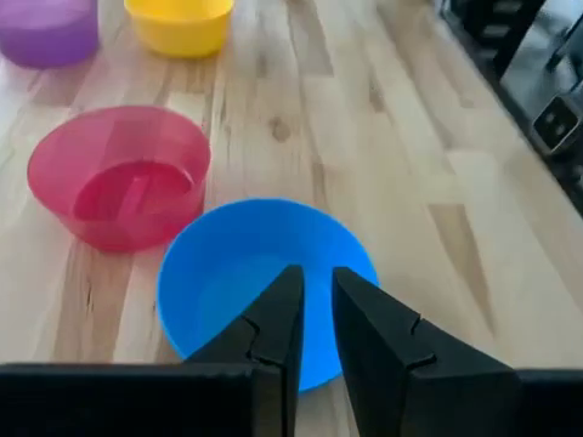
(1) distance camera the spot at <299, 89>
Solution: 42.1 centimetres.
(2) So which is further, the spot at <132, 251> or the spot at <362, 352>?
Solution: The spot at <132, 251>.
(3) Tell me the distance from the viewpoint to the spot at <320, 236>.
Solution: 25.1 centimetres.
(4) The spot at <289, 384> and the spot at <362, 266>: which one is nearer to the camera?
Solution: The spot at <289, 384>.
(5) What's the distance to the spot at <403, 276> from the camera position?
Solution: 28.0 centimetres.
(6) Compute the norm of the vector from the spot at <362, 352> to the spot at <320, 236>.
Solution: 17.4 centimetres.
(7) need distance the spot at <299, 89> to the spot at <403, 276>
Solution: 23.8 centimetres.
